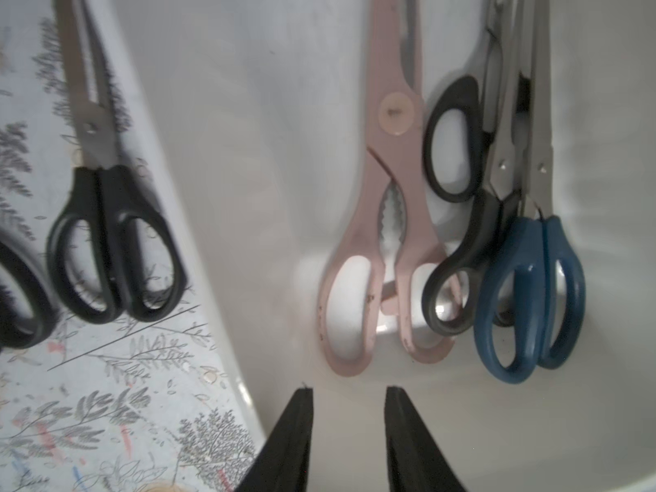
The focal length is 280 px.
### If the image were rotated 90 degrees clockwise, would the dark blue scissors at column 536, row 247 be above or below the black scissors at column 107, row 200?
Below.

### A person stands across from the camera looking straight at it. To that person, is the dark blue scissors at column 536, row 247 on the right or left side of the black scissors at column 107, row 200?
Left.

